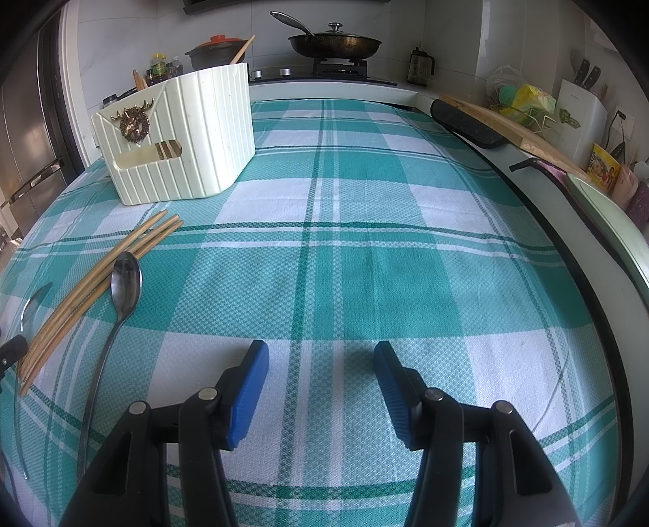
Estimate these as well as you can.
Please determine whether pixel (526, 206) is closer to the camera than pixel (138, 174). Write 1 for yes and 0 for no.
0
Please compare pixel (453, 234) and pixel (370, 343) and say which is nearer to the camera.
Pixel (370, 343).
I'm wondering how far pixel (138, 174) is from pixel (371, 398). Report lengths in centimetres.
Roughly 28.0 cm.
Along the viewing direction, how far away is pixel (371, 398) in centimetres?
Roughly 10.7 cm.
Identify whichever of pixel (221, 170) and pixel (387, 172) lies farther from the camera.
Pixel (387, 172).
